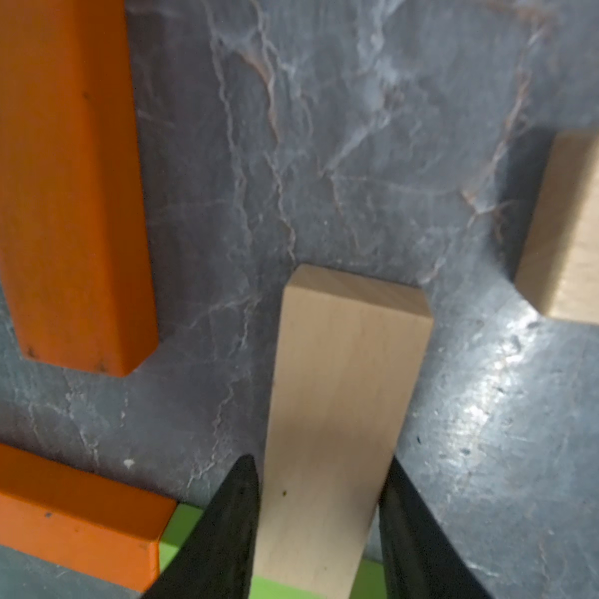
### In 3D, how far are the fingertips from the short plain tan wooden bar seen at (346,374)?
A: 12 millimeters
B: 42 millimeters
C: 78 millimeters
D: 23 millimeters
B

